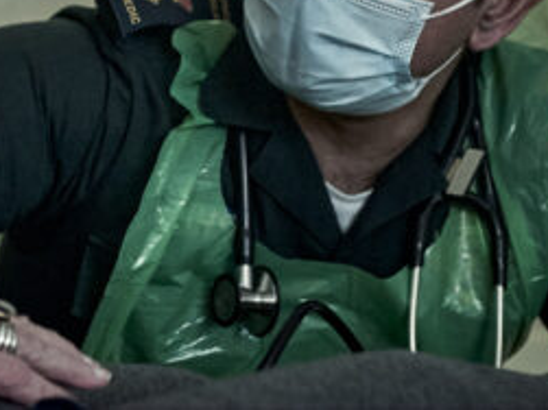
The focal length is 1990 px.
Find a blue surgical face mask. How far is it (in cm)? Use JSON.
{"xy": [335, 31], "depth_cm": 128.5}
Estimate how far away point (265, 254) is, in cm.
127.8
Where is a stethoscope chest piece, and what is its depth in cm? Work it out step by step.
Location: (247, 299)
Edge pixels: (210, 293), (278, 304)
Size in the image = √((278 - 210)² + (304 - 293)²) = 69 px
Physical size ≈ 4.3 cm
Distance from the camera = focal length × physical size / size in the image = 1990 × 4.3 / 69 = 124.0 cm
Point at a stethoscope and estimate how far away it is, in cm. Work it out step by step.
Location: (263, 284)
Edge pixels: (212, 317), (494, 186)
Size in the image = √((494 - 212)² + (317 - 186)²) = 311 px
Physical size ≈ 19.6 cm
Distance from the camera = focal length × physical size / size in the image = 1990 × 19.6 / 311 = 125.4 cm
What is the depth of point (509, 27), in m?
1.398
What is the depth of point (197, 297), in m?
1.276
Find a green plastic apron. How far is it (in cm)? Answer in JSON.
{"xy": [361, 297], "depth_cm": 129.9}
